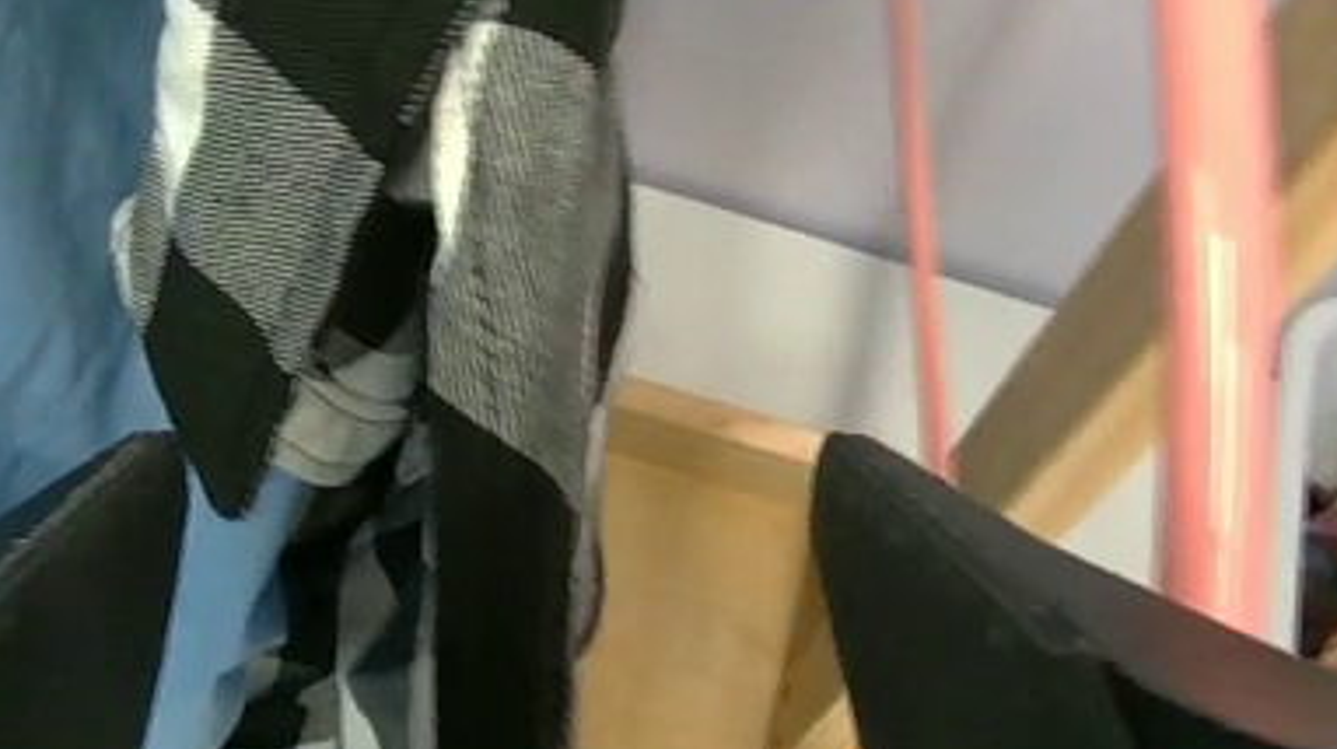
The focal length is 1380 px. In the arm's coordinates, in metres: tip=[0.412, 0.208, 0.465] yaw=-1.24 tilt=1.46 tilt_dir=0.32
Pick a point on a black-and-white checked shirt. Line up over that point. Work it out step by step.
Black-and-white checked shirt: pixel (376, 225)
Spot straight below the gripper: (494, 462)
Gap right in the picture ≈ -0.015 m
Gap up in the picture ≈ 0.034 m
Picture right, in the arm's axes = (cos(yaw), sin(yaw)) = (cos(-1.24), sin(-1.24)) = (0.325, -0.946)
Picture up, in the arm's axes = (-sin(yaw), cos(yaw)) = (0.946, 0.325)
Move = gap right × picture right + gap up × picture up = -0.015 × (0.325, -0.946) + 0.034 × (0.946, 0.325) = (0.027, 0.025) m
New position = tip + move = (0.412, 0.208) + (0.027, 0.025) = (0.439, 0.233) m
Distance to move = √(0.027² + 0.025²) = 0.037 m
Lined up to begin with (within 0.02 m)? 0.037 ≥ 0.02, so no
